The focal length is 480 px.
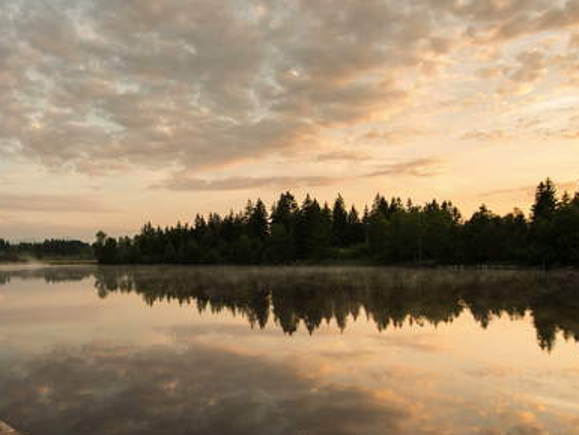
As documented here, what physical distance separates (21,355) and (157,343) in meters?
5.98

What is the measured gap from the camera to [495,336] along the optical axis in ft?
83.3

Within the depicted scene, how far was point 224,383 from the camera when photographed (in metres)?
15.7

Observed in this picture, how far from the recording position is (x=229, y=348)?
70.2 ft

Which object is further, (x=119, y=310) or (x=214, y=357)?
(x=119, y=310)

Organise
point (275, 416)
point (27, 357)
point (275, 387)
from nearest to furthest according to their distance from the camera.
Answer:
point (275, 416) → point (275, 387) → point (27, 357)

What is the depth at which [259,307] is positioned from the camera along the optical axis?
36.4 m

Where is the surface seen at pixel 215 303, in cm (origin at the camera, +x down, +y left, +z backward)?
(721, 625, -3971)

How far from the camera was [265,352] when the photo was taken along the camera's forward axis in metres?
20.5

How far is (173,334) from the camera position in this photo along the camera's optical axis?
24801 mm

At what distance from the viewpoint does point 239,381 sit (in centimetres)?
1596

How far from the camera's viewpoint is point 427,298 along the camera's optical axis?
4392 centimetres

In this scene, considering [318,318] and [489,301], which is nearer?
[318,318]

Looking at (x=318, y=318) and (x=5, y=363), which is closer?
(x=5, y=363)

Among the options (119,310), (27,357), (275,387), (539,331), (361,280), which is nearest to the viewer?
(275,387)

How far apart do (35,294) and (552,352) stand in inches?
1893

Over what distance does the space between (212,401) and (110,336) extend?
1281 cm

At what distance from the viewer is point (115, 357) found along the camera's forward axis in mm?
19329

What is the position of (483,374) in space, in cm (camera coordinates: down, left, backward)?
(552, -668, -1792)

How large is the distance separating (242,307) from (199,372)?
1944 centimetres

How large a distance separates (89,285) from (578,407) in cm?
6374

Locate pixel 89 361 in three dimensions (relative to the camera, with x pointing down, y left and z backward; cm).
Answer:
(582, 804, -1836)

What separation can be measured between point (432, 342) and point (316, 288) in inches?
1223
